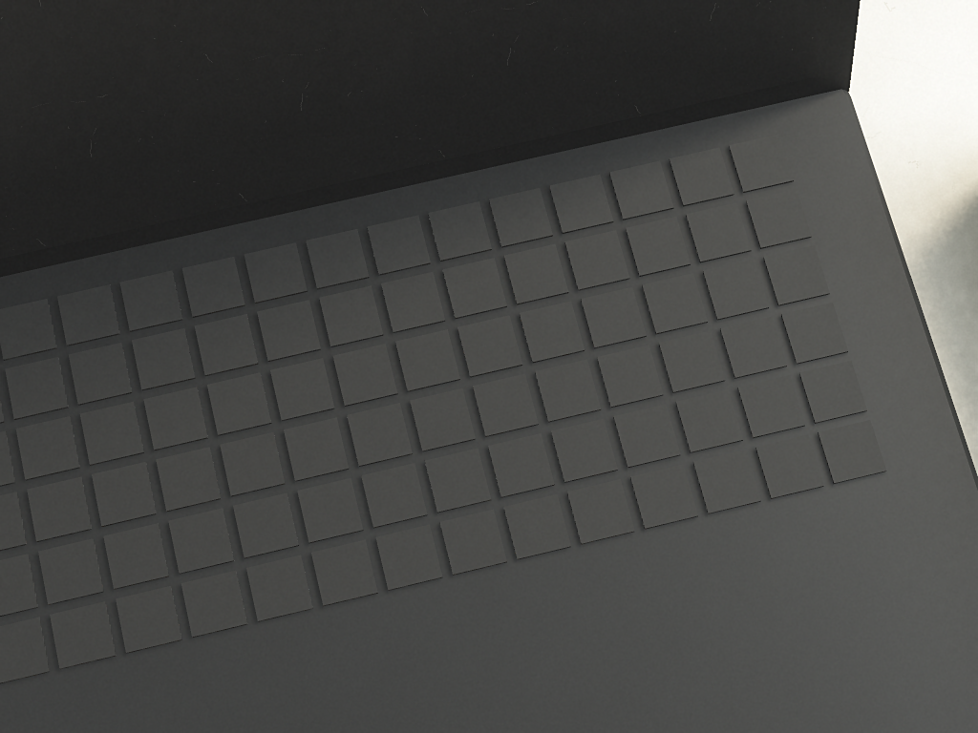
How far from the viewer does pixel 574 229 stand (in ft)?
2.094

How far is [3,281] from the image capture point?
0.633 m

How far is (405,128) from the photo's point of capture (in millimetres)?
621

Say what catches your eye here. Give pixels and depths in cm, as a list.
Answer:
- laptop (465, 377): 62.4 cm

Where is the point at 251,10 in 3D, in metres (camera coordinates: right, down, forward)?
(-0.064, -0.096, 0.568)

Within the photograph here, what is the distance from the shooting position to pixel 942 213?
655 mm

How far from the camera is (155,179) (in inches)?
24.17

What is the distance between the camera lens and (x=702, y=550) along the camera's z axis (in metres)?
0.607

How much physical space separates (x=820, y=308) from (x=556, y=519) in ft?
0.338

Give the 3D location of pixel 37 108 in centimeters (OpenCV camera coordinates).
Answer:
(-12.4, -7.1, 57.9)

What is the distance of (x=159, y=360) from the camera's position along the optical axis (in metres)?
0.624

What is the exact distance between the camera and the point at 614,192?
2.111 ft

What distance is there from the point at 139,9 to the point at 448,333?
5.34 inches

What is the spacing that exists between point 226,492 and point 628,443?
0.387ft

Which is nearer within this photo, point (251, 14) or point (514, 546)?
point (251, 14)

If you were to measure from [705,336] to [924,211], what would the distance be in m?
0.086
